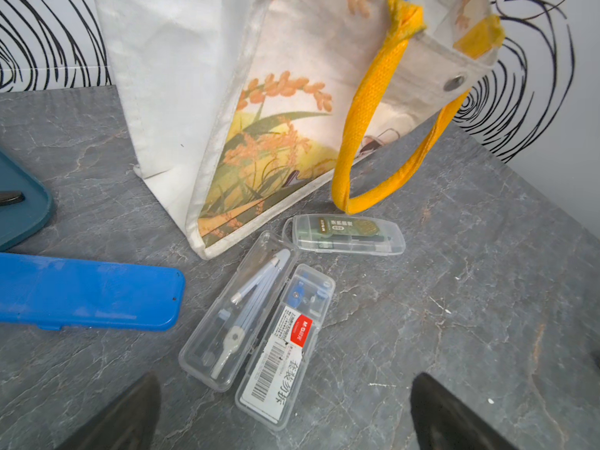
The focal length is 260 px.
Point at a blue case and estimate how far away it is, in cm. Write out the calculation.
Position in the image: (51, 293)
Endpoints: (59, 329), (66, 259)
Size in pixels = √((66 − 59)² + (329 − 259)²) = 70 px
Actual size ≈ 5.3 cm
Depth = focal length × actual size ÷ size in pixels = 260 × 5.3 ÷ 70 = 19.7 cm
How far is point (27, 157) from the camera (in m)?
0.285
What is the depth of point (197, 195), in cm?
22.0
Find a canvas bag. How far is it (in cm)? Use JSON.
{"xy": [241, 79], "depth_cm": 15.7}
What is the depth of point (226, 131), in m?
0.184
